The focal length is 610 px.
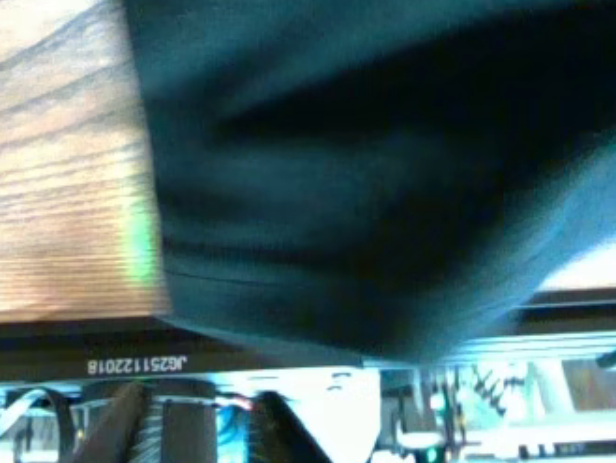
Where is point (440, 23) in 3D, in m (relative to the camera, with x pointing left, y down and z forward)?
(-0.022, -0.036, 0.108)

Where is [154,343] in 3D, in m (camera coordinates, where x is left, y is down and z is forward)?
(0.070, 0.051, 0.271)

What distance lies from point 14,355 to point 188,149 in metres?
0.181

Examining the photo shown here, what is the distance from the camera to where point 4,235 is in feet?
0.605

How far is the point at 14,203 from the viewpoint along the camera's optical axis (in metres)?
0.166

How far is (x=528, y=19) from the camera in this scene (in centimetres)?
10.9

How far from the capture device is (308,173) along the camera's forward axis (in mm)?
139

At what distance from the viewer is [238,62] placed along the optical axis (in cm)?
11.2

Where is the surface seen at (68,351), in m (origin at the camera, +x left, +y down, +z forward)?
(0.109, 0.055, 0.266)

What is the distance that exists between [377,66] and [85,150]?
75 millimetres

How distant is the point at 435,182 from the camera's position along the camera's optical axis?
0.138 metres

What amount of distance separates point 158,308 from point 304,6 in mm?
198

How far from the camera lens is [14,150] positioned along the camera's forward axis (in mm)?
140

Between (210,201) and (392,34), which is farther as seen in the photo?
(210,201)

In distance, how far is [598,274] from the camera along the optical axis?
26.9 cm

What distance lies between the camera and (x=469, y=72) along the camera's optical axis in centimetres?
11.8

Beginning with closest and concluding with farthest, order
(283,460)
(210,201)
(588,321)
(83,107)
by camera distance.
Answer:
(283,460) → (83,107) → (210,201) → (588,321)

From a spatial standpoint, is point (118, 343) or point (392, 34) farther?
point (118, 343)

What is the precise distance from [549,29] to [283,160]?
0.057m

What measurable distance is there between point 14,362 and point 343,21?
23.2 cm

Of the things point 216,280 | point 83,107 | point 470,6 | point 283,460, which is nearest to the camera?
point 283,460

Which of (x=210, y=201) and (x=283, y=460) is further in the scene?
(x=210, y=201)

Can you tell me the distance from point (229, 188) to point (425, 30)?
6.0cm
